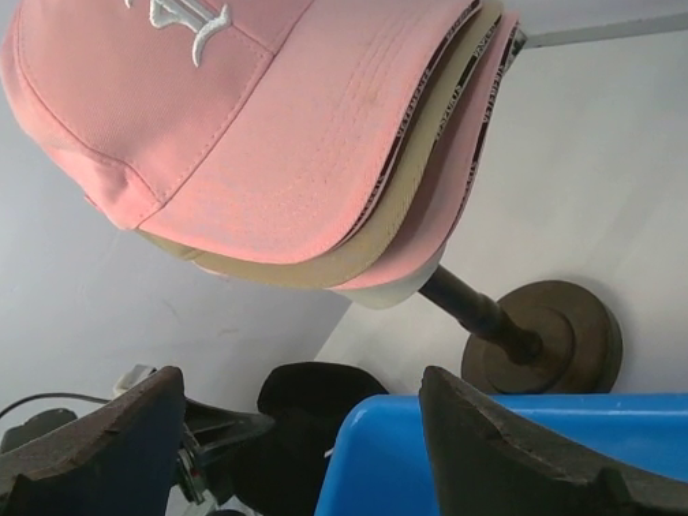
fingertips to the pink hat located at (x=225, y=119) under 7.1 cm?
No
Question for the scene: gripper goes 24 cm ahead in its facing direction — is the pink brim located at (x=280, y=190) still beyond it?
No
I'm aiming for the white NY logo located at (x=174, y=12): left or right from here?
Left
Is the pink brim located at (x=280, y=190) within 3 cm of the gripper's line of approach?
Yes
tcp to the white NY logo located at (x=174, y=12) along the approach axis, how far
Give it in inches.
6.2 in
